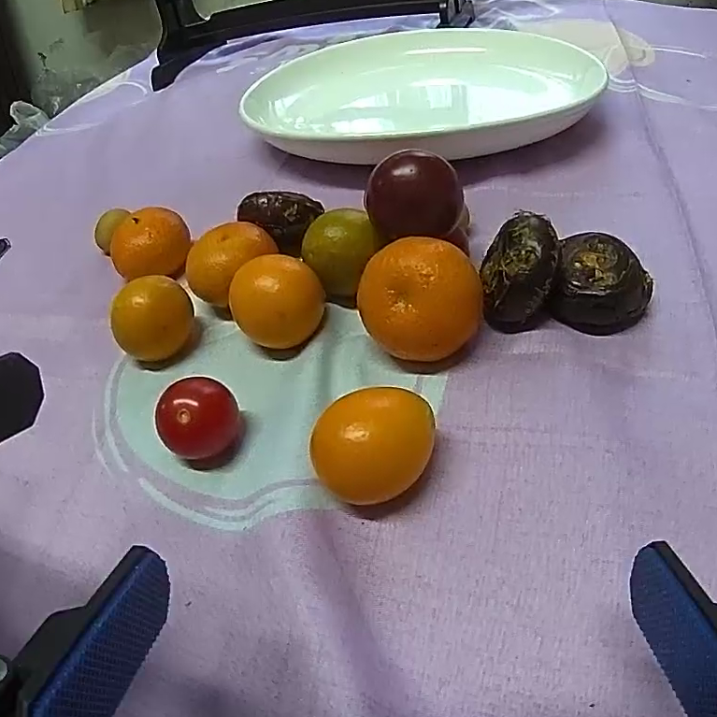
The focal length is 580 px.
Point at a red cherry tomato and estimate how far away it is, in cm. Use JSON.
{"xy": [196, 417], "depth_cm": 18.4}
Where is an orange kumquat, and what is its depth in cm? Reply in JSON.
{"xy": [372, 445], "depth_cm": 16.2}
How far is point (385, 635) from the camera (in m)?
0.15
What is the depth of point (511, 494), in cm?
17.5
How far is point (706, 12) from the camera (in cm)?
50.5
